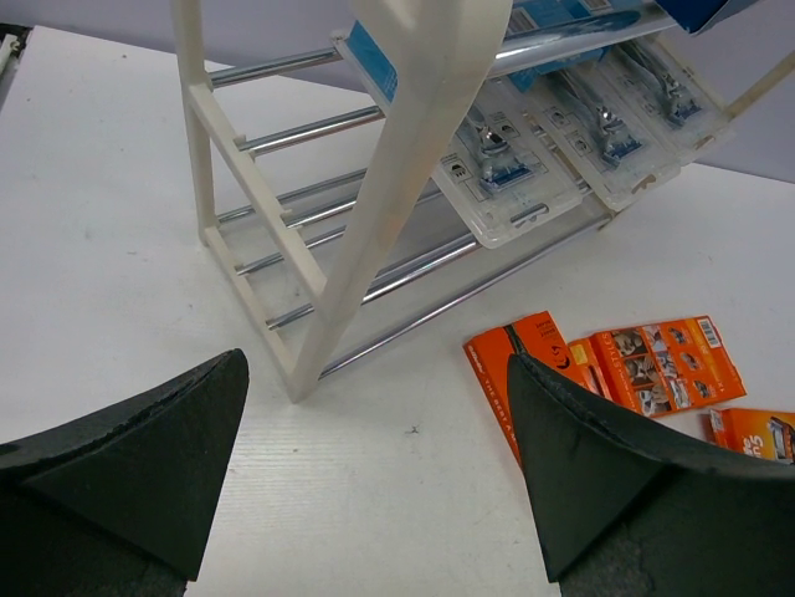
Would a depth camera at this viewpoint give the white shelf leg located at (462, 31) a greater depth reading than the orange pack located at (534, 335)?
Answer: no
Would the camera flash's light be weaker by the time it reached the white shelf leg located at (462, 31) than at the orange pack located at (534, 335)?
Answer: no
